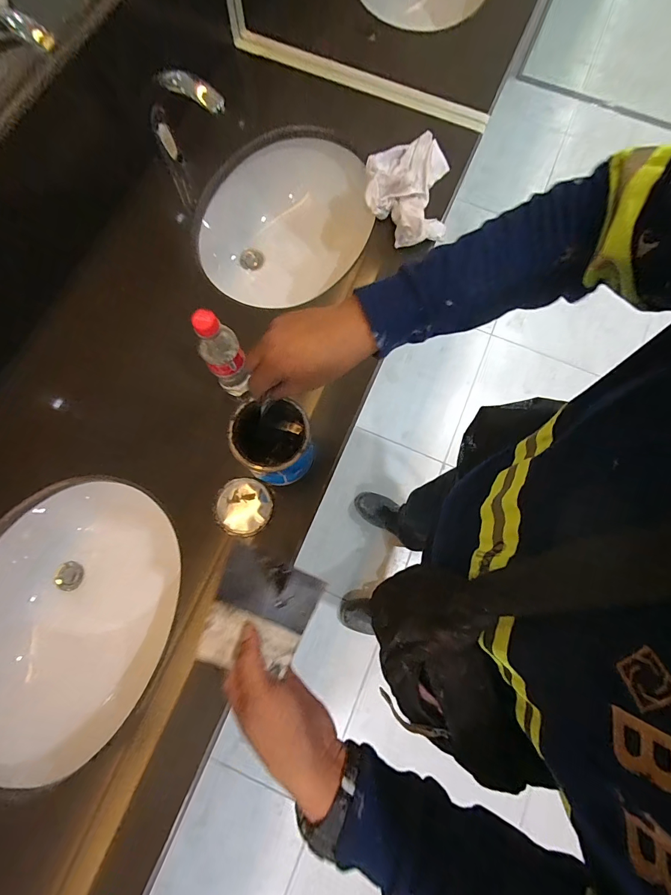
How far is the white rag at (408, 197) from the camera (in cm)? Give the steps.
Edges: (414, 139), (414, 246)
Real size ≈ 20.5 cm
Size in the image = 246 - 139 = 107 px
Focal length ≈ 370 px
Depth = focal length × real size / size in the image = 370 × 20.5 / 107 = 70.9 cm
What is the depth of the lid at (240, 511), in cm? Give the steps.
Edges: (243, 477), (243, 538)
Real size ≈ 9.5 cm
Size in the image = 538 - 477 = 61 px
Depth = focal length × real size / size in the image = 370 × 9.5 / 61 = 57.6 cm
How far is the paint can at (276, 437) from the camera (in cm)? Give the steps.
Edges: (281, 399), (281, 487)
Real size ≈ 12.8 cm
Size in the image = 487 - 399 = 88 px
Depth = focal length × real size / size in the image = 370 × 12.8 / 88 = 53.8 cm
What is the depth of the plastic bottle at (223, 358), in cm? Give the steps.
Edges: (195, 310), (247, 391)
Real size ≈ 13.8 cm
Size in the image = √((247 - 195)² + (391 - 310)²) = 96 px
Depth = focal length × real size / size in the image = 370 × 13.8 / 96 = 53.2 cm
